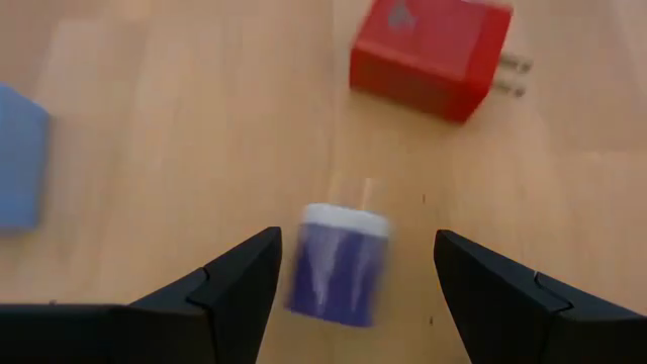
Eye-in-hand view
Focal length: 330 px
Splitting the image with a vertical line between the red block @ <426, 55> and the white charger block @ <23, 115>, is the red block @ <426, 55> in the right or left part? right
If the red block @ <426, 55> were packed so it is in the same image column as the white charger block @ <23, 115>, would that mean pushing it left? yes
